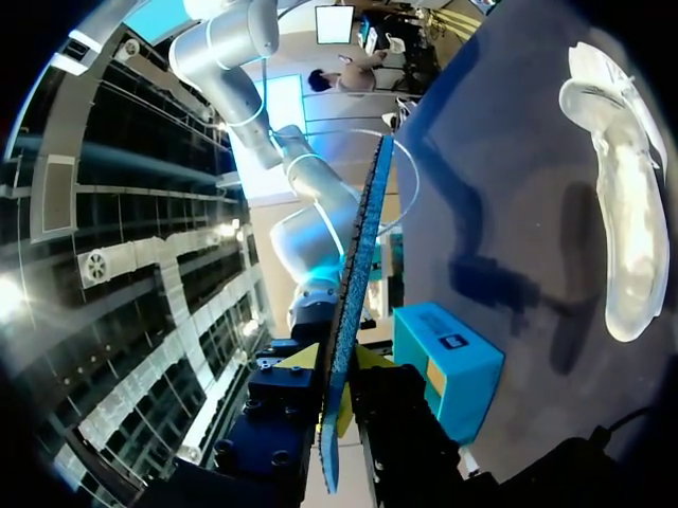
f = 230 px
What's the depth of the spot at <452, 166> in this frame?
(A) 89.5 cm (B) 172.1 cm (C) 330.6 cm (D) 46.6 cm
D

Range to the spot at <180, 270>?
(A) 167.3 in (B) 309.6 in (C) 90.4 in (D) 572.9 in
A

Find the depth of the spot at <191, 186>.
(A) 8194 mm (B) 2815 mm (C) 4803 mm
C

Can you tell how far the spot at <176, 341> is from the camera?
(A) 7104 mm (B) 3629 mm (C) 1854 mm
B

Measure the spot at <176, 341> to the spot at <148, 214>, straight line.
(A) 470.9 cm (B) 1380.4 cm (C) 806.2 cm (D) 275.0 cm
D

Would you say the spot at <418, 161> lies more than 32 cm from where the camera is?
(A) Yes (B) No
A

